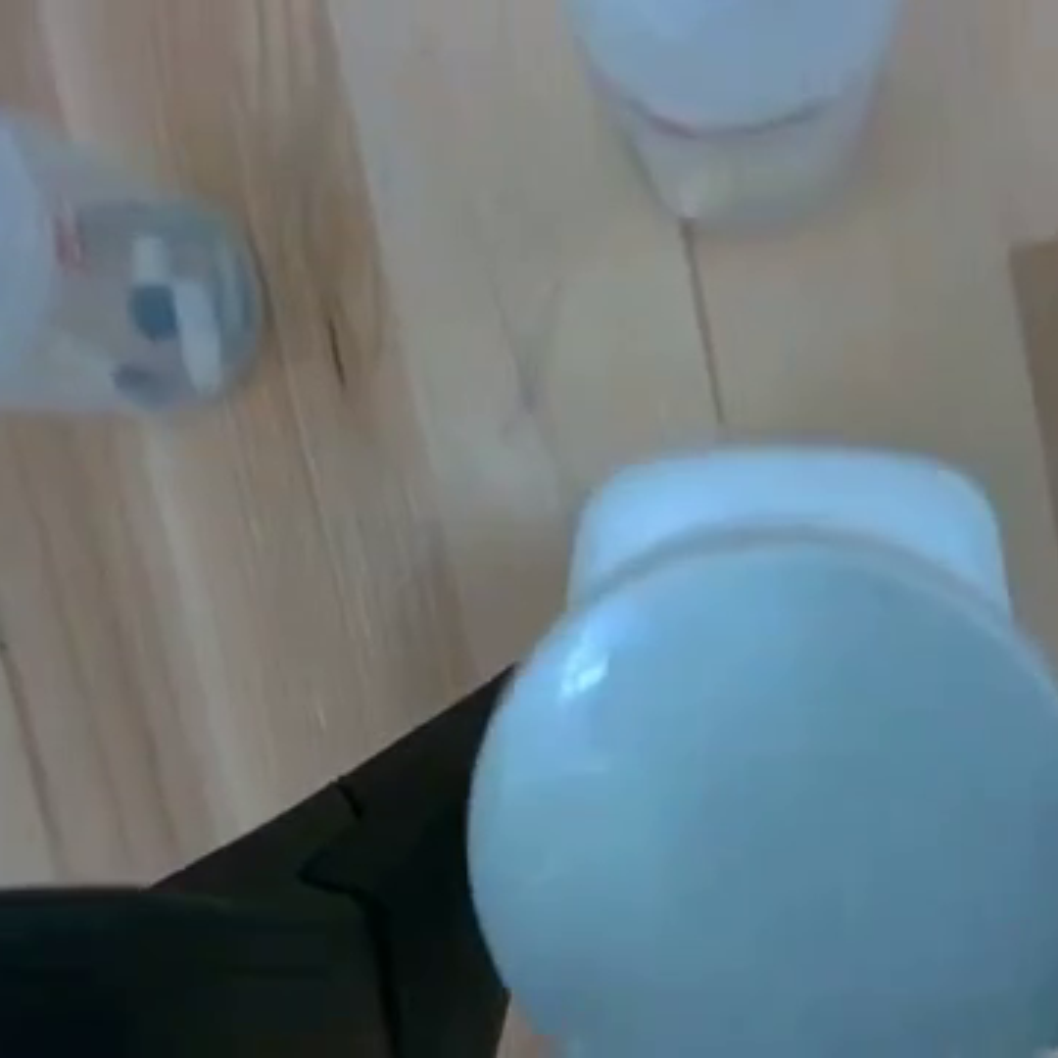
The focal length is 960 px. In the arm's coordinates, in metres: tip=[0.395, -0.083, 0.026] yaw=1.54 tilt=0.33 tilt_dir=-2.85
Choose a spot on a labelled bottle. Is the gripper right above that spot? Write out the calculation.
Labelled bottle: at (786, 789)
Spot straight below the gripper: (752, 705)
Gap right in the image ≈ 0.003 m
Gap up in the image ≈ 0.003 m
Image right, in the arm's axes = (cos(yaw), sin(yaw)) = (cos(1.54), sin(1.54)) = (0.031, 1.000)
Image up, in the arm's axes = (-sin(yaw), cos(yaw)) = (-1.000, 0.031)
Move = gap right × image right + gap up × image up = 0.003 × (0.031, 1.000) + 0.003 × (-1.000, 0.031) = (-0.003, 0.003) m
Goal = tip + move = (0.395, -0.083) + (-0.003, 0.003) = (0.392, -0.080) m
Distance to move = √((-0.003)² + 0.003²) = 0.004 m
Lined up (within 0.02 m)? 0.004 < 0.02, so yes
